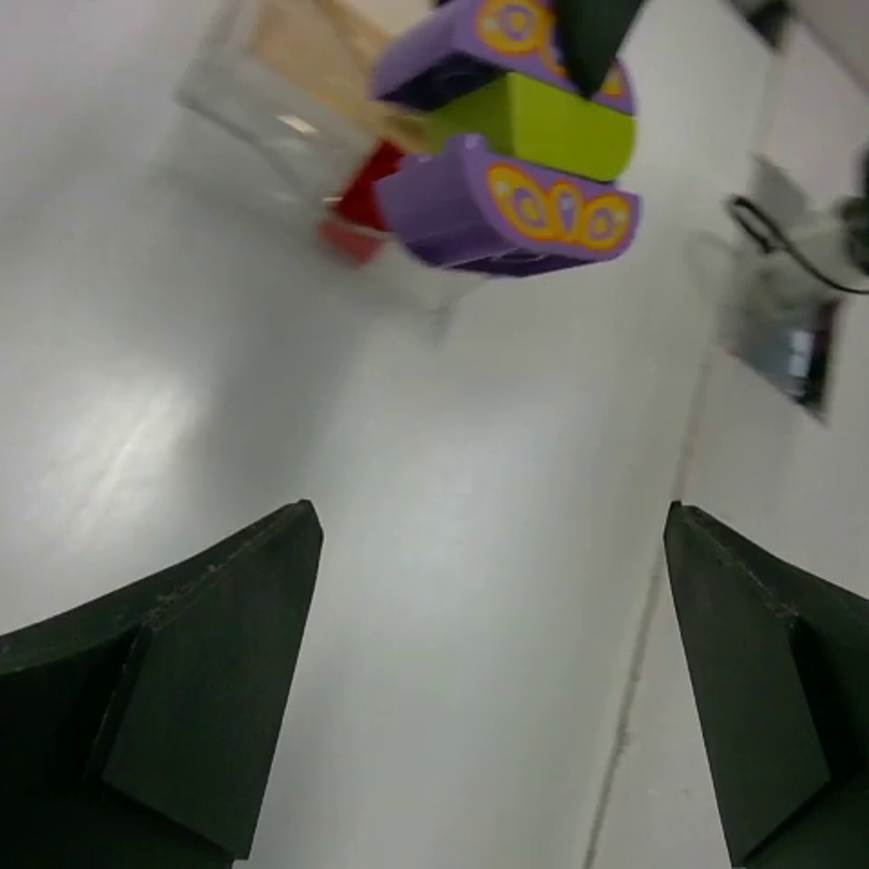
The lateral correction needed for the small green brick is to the right.
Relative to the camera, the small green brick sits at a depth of 6.3 inches.
